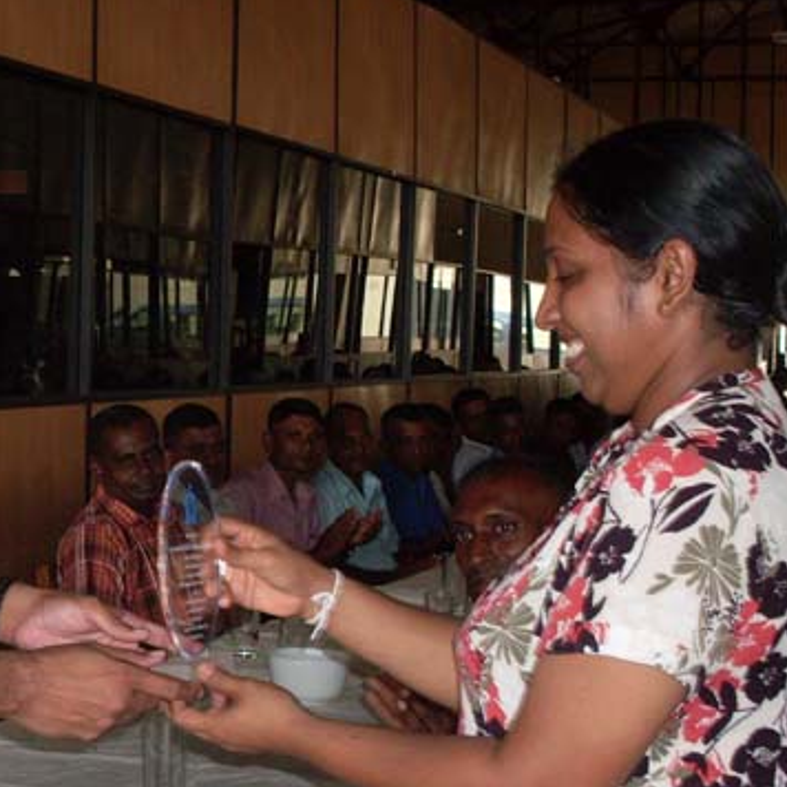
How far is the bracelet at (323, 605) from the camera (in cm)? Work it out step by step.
Endpoints: (338, 570), (309, 640)
True span ~ 6.3 cm
Span in pixels = sqrt((338 - 309)**2 + (640 - 570)**2) = 76 px
Focal length ~ 1940 px
Depth = focal length * true span / span in pixels = 1940 * 6.3 / 76 = 160.8 cm
